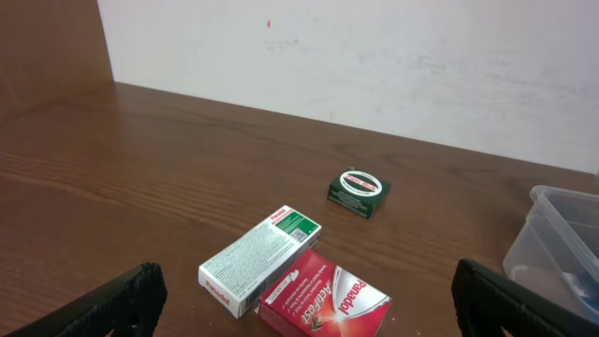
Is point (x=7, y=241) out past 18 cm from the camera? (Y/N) Y.
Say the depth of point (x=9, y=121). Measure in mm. Roughly 484 mm.
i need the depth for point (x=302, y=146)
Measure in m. Roughly 0.523 m.
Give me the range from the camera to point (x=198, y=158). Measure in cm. Roughly 45.3 cm.
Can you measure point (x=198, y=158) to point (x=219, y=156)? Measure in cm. Roughly 3.0 cm.
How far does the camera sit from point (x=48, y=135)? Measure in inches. Roughly 18.1 in.
